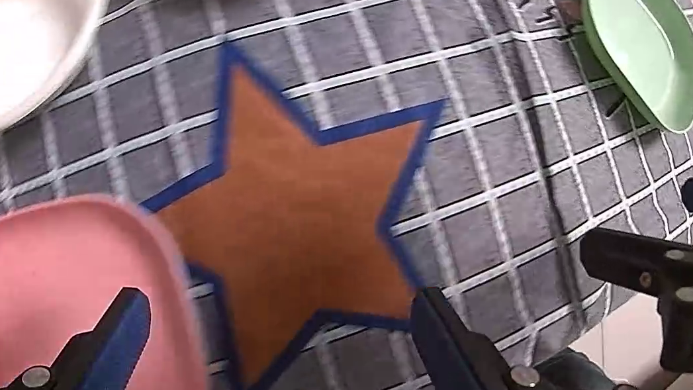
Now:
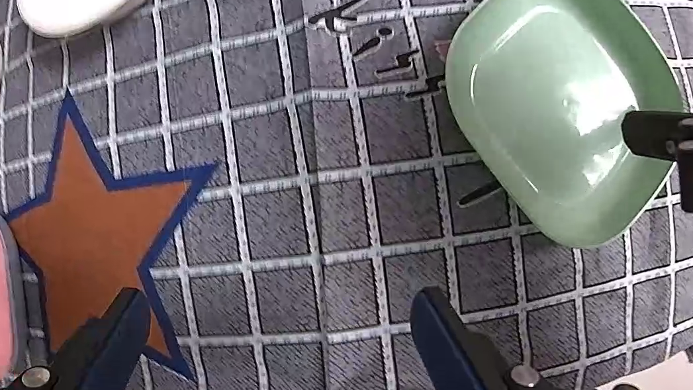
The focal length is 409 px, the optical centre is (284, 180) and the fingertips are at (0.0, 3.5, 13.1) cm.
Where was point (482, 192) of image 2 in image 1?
[614, 107]
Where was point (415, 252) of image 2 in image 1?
[593, 156]
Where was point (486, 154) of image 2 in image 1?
[619, 77]
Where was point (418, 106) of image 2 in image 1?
[567, 47]
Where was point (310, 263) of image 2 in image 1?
[537, 178]
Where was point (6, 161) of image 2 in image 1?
[119, 139]
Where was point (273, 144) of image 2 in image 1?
[487, 79]
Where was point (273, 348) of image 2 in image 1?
[524, 267]
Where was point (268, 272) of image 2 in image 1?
[508, 195]
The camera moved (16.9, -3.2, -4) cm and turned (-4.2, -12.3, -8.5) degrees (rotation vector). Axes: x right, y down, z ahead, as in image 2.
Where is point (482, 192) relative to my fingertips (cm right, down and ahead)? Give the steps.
Same point in image 1: (614, 107)
Lens distortion: too large to triangulate
Depth by eye ≈ 19.2 cm
Right of the camera ≈ 10.1 cm
Down from the camera ≈ 0.6 cm
From the fingertips = (right, down, depth) − fingertips = (10.1, 0.6, 19.2) − (0.0, 3.5, 13.1) = (10.1, -2.9, 6.1) cm
Is that point where the fingertips would close? no
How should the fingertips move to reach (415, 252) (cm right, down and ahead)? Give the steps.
Same point in image 1: (593, 156)
Lens distortion: too large to triangulate
Depth by eye ≈ 19.6 cm
Right of the camera ≈ 6.6 cm
Down from the camera ≈ 3.7 cm
From the fingertips = (right, down, depth) − fingertips = (6.6, 3.7, 19.6) − (0.0, 3.5, 13.1) = (6.6, 0.2, 6.5) cm
Is that point where the fingertips would close? no
